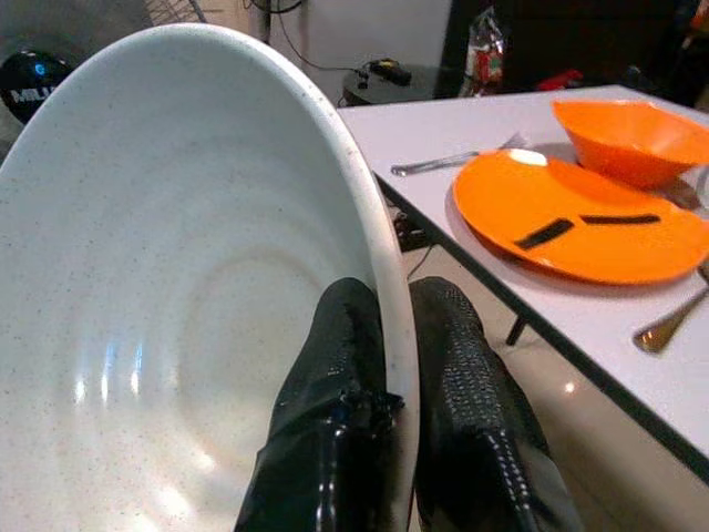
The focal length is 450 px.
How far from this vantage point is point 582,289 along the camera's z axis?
1.140ft

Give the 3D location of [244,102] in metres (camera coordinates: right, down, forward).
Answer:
(-0.026, -0.037, 0.105)

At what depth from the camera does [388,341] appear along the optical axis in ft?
0.210

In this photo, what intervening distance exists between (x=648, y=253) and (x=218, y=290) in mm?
382

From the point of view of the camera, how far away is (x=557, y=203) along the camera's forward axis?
1.463 ft

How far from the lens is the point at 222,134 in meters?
0.120

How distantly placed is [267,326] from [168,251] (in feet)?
0.137

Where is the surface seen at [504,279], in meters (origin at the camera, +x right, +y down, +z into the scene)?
(0.117, 0.014, 0.348)

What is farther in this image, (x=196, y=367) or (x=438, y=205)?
(x=438, y=205)

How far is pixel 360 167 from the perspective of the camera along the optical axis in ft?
0.221

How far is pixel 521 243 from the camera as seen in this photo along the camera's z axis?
0.372 meters

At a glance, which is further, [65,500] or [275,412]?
[65,500]

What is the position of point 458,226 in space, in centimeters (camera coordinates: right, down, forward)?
(9.3, -3.1, 40.1)

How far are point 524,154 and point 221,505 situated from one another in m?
0.486

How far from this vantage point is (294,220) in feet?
0.392

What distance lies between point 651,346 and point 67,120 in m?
0.355

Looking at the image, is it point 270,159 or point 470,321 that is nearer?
point 470,321

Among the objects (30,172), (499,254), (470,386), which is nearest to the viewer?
(470,386)

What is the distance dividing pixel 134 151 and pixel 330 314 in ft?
0.297

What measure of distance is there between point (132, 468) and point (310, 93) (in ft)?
0.411

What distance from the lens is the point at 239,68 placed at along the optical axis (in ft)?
0.300

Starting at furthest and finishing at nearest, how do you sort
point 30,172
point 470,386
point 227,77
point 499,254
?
1. point 499,254
2. point 30,172
3. point 227,77
4. point 470,386

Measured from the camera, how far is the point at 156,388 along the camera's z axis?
0.465 ft
